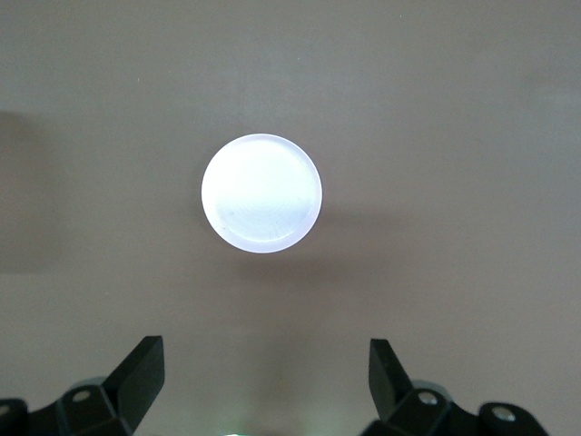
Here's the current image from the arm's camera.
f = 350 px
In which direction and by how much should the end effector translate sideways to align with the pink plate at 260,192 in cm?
Left by 3.5 centimeters

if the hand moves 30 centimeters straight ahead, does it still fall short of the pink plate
Yep

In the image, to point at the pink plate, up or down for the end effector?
Up

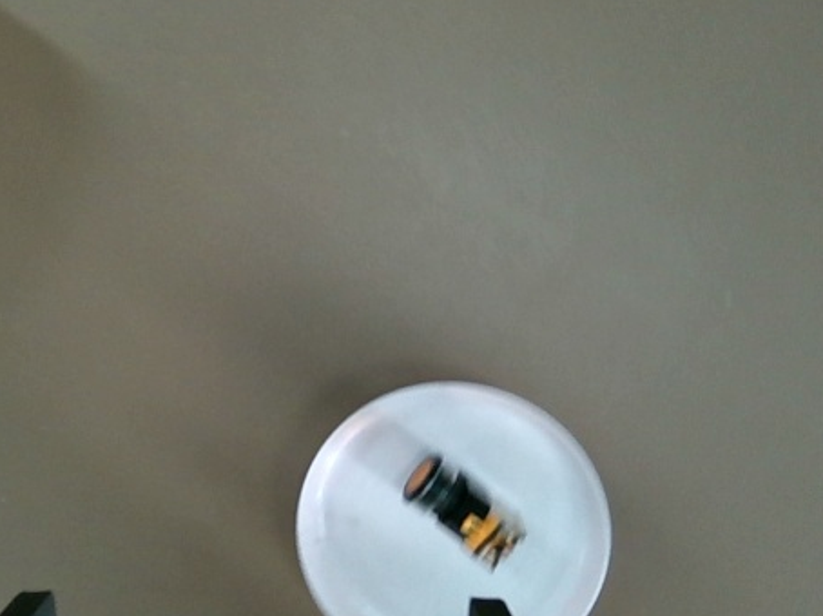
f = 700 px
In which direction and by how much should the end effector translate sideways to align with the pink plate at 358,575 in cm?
Right by 4.1 centimeters

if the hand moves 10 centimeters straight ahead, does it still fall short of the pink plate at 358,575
Yep

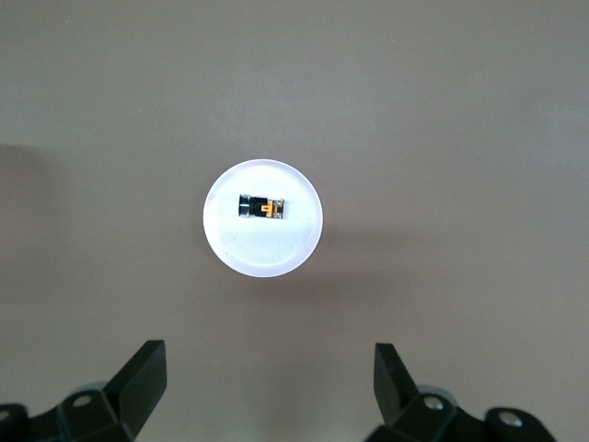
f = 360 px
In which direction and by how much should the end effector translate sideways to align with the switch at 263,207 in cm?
Left by 3.7 centimeters

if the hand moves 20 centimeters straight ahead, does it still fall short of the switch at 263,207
Yep

